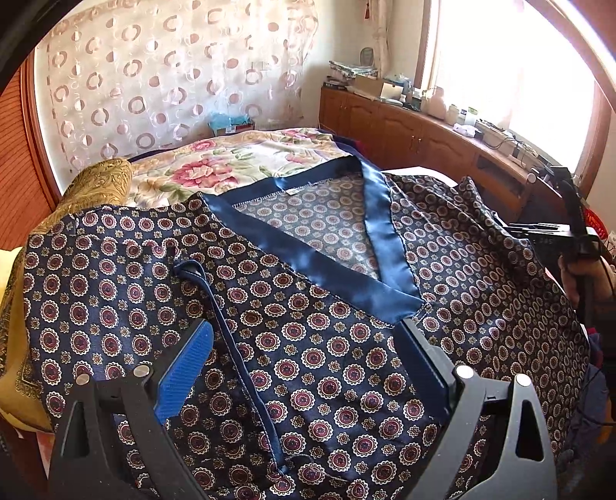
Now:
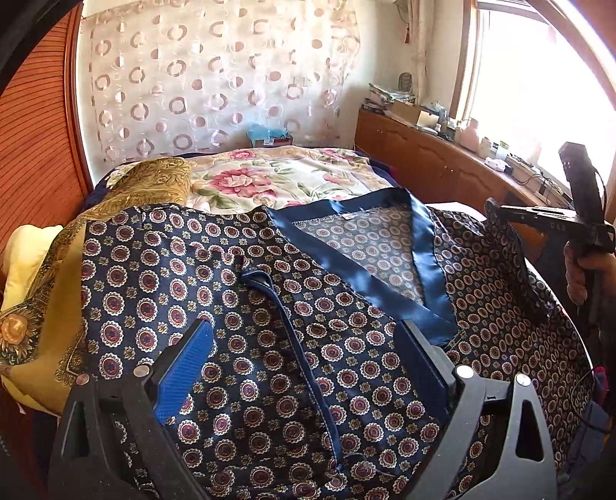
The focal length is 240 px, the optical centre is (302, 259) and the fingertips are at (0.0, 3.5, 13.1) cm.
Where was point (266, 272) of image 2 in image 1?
[198, 260]
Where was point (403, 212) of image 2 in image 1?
[356, 181]
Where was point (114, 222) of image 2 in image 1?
[52, 232]
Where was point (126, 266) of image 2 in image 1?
[59, 274]
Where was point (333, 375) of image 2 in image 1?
[270, 367]
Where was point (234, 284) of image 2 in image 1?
[167, 277]
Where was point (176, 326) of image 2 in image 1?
[108, 327]
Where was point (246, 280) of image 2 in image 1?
[177, 272]
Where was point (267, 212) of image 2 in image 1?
[202, 198]
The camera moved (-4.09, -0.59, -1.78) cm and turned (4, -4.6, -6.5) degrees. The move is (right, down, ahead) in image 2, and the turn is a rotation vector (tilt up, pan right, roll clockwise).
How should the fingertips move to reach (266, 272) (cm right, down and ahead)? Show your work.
In image 1: (198, 260)
Lens distortion: too large to triangulate
Estimated depth ~ 22.2 cm
Right of the camera = (x - centre x) * depth / focal length = (266 - 302) * 22.2 / 240 = -3.3 cm
Down from the camera = (y - centre y) * depth / focal length = (272 - 259) * 22.2 / 240 = 1.2 cm
Offset = (right, down, depth) - fingertips = (-3.3, 1.2, 22.2) - (0.0, 3.5, 13.1) = (-3.3, -2.3, 9.1) cm
Between the fingers? no
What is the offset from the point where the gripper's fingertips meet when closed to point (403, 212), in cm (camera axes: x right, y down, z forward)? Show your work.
In image 1: (356, 181)
Lens distortion: too large to triangulate
Estimated depth ~ 32.8 cm
Right of the camera ~ 15.0 cm
Down from the camera ~ -7.0 cm
Offset = (right, down, depth) - fingertips = (15.0, -7.0, 32.8) - (0.0, 3.5, 13.1) = (15.0, -10.5, 19.7) cm
Between the fingers? no
